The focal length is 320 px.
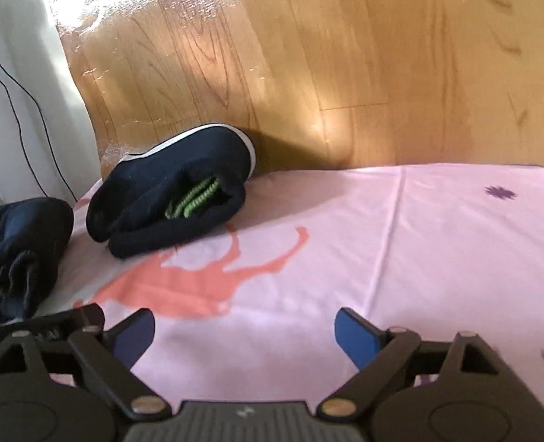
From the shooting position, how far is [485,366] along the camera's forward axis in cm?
7.1

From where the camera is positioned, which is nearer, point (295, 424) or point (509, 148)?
point (295, 424)

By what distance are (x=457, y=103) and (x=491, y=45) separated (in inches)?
2.91

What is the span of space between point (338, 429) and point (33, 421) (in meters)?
0.060

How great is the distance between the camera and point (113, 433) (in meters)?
0.044

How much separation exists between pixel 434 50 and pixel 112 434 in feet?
1.128

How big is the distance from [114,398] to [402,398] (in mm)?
62

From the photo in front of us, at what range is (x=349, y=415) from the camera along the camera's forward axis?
0.177 ft

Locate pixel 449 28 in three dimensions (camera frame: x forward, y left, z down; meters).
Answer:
(0.230, -0.166, -0.184)

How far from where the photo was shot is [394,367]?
0.072 metres

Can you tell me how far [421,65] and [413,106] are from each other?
0.046m

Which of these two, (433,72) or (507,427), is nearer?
(507,427)

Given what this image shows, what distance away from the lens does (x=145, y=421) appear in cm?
5.0

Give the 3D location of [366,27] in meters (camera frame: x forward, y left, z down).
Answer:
(0.269, -0.095, -0.194)

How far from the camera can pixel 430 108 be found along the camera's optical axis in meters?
0.285

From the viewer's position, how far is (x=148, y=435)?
4.5cm

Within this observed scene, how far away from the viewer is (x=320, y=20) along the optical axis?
0.936 ft

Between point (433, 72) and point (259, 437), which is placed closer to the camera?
point (259, 437)

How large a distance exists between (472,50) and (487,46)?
0.058ft

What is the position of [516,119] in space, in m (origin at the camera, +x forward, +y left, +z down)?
(0.238, -0.239, -0.106)

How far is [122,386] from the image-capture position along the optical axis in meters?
0.060
